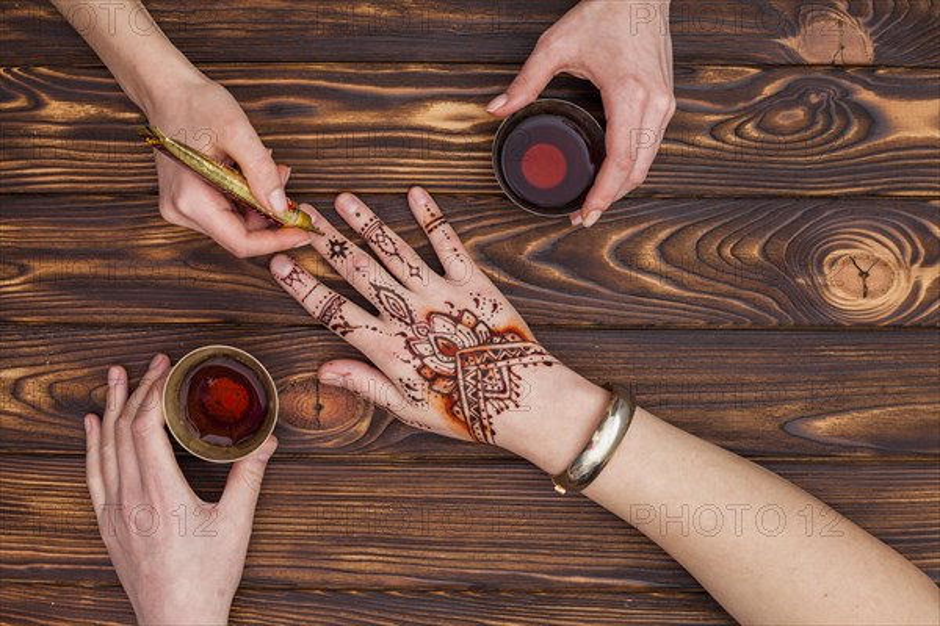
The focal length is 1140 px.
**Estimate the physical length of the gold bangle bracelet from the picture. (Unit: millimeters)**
66 mm

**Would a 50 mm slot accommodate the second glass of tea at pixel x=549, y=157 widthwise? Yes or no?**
No

